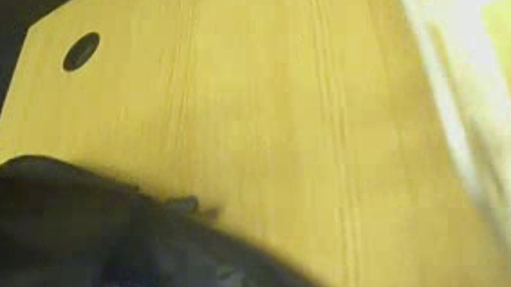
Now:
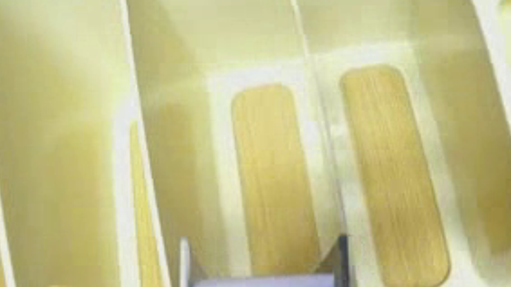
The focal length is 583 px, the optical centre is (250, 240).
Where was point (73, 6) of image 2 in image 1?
out of view
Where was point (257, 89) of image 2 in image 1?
out of view
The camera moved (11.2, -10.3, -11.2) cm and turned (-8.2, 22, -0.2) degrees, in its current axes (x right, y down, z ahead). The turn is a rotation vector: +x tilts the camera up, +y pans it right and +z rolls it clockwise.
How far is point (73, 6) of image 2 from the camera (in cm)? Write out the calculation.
Same point in image 1: out of view, so can't triangulate
Depth: about 30.9 cm
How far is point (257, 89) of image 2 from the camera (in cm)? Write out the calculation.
Same point in image 1: out of view, so can't triangulate
Depth: about 41.5 cm
